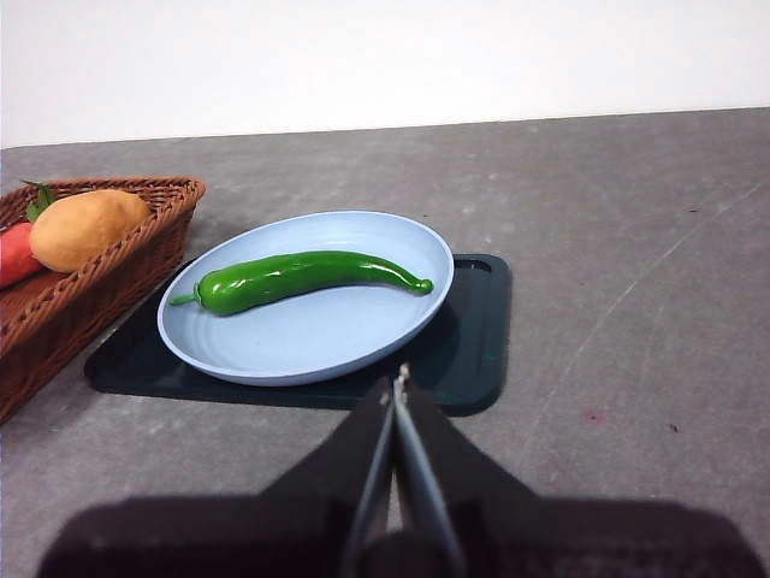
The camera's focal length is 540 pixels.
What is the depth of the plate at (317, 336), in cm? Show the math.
Actual size ≈ 19.0 cm
Opposite edges: (160, 332), (452, 267)
Size in pixels = √((452 - 160)² + (332 - 267)²) = 299 px
Depth = focal length × actual size / size in pixels = 540 × 19.0 / 299 = 34.3 cm
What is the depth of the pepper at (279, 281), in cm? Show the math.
Actual size ≈ 14.5 cm
Opposite edges: (194, 291), (403, 269)
Size in pixels = √((403 - 194)² + (291 - 269)²) = 210 px
Depth = focal length × actual size / size in pixels = 540 × 14.5 / 210 = 37.3 cm
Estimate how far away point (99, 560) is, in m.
0.053
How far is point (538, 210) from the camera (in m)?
0.488
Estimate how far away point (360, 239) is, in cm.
43.7
